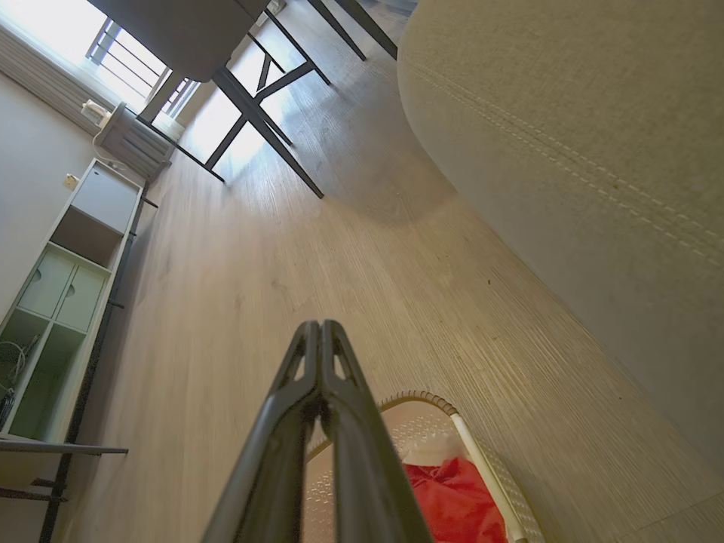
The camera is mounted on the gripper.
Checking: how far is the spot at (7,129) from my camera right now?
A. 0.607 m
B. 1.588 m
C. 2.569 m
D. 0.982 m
C
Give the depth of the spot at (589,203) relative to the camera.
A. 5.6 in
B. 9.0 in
B
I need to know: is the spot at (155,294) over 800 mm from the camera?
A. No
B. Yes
B
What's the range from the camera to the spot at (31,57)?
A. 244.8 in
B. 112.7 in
B
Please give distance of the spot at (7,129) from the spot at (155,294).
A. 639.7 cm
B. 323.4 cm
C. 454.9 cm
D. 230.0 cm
D
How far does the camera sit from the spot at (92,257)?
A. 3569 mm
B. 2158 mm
B
